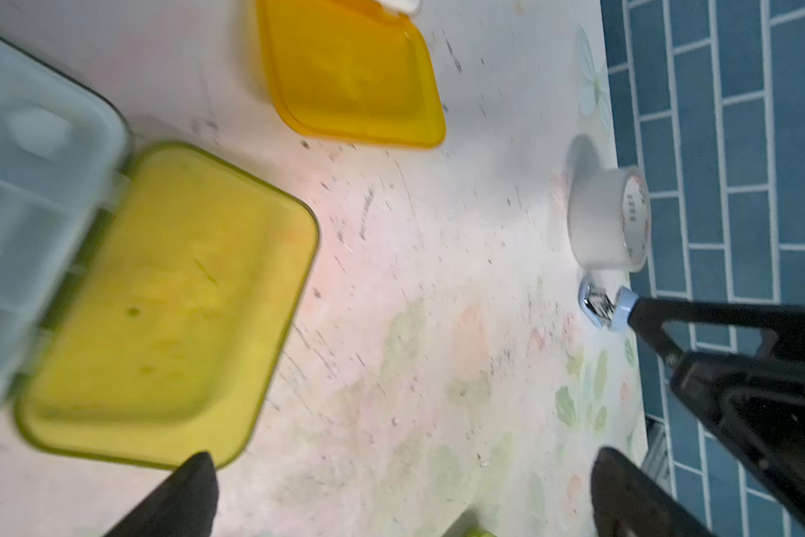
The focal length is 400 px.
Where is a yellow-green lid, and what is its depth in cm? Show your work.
Location: (148, 385)
Edge pixels: (80, 281), (274, 366)
Size in the image = √((274 - 80)² + (366 - 281)²) = 212 px
Real size ≈ 7.7 cm
Depth = focal length × real size / size in the image = 400 × 7.7 / 212 = 14.5 cm
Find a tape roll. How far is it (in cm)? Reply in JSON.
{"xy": [609, 208], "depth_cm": 35.0}
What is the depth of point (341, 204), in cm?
20.0
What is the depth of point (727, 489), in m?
0.539
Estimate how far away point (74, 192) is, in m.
0.126
